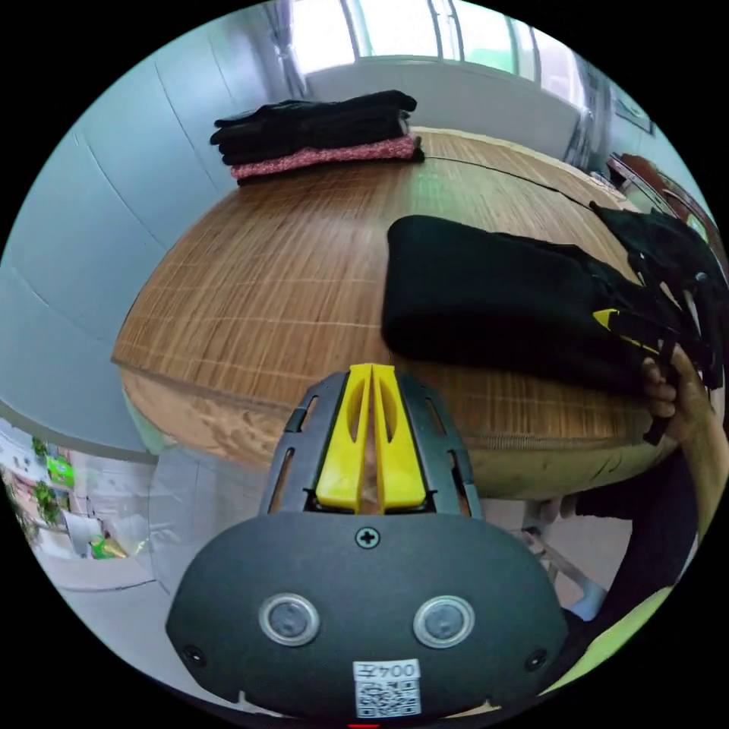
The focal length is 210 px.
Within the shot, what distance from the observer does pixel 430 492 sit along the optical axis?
0.063 m

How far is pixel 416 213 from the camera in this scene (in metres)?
0.292

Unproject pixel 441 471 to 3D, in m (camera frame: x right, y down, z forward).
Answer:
(0.026, 0.035, 0.068)

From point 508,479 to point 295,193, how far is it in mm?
622

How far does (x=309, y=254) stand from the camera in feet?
0.889

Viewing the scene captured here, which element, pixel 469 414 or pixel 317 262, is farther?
pixel 317 262

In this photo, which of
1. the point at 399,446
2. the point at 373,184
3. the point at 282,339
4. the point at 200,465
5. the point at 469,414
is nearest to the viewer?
the point at 399,446

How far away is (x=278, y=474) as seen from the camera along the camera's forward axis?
6.7 cm

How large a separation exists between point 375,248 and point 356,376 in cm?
22.5

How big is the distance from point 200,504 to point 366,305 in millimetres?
1123

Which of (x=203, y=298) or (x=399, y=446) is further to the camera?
(x=203, y=298)

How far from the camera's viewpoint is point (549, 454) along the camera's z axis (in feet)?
0.486

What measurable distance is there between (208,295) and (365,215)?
0.284 metres

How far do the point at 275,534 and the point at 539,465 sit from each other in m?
0.216

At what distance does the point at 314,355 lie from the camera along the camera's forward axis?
0.208 meters

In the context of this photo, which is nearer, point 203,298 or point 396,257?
point 396,257

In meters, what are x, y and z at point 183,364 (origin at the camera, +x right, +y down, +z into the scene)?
(-0.245, -0.010, 0.224)

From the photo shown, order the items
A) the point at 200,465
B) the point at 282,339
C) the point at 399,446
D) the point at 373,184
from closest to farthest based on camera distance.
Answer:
the point at 399,446 < the point at 282,339 < the point at 373,184 < the point at 200,465

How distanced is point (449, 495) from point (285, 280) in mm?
284

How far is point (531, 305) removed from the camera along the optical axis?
159 millimetres

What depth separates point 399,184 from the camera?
33.9 cm

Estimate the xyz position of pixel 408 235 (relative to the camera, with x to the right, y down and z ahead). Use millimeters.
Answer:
(45, -144, 198)

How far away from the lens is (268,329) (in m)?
0.227
